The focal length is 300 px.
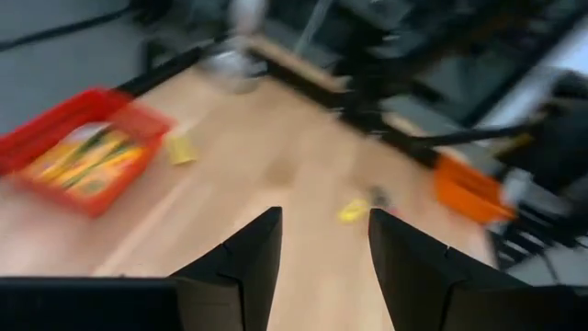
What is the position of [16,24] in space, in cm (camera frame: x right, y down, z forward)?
(-166.7, -85.7, 175.7)

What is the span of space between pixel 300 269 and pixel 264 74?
483 mm

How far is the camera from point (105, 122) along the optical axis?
0.402 metres

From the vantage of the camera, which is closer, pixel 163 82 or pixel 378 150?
pixel 163 82

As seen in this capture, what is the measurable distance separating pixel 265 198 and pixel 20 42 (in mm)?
2089

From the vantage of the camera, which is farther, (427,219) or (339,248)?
(427,219)

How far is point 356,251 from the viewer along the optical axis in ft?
1.506

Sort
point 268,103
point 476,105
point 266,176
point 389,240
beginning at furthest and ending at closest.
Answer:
point 476,105 > point 268,103 > point 266,176 > point 389,240

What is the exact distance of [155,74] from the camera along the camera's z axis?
52.7 cm

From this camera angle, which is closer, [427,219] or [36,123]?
[36,123]

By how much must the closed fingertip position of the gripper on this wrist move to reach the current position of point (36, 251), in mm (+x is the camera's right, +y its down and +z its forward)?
(-264, 62, 177)

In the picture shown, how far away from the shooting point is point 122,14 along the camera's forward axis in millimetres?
2312

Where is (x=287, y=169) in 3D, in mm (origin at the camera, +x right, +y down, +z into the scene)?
(-17, 2, 522)

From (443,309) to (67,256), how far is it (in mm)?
355

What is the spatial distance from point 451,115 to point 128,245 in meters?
4.037

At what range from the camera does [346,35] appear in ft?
3.404

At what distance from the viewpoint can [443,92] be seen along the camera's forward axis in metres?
1.024

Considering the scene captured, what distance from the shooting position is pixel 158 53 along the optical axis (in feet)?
1.845

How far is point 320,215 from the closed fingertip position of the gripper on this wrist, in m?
0.375

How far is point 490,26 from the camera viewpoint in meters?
0.445

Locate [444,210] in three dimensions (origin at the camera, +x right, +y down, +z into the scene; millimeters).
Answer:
(322, 90, 645)

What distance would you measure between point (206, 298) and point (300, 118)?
627 millimetres

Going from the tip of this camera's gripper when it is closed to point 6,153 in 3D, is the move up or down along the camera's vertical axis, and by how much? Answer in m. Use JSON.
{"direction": "up", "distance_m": 0.035}

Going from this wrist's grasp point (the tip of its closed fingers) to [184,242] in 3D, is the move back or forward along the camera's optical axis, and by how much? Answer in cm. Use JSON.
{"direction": "forward", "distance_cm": 24.6}

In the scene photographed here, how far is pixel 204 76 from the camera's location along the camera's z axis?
605mm

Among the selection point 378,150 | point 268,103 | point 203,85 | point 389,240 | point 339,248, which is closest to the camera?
point 389,240

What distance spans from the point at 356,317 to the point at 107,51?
7.421 ft
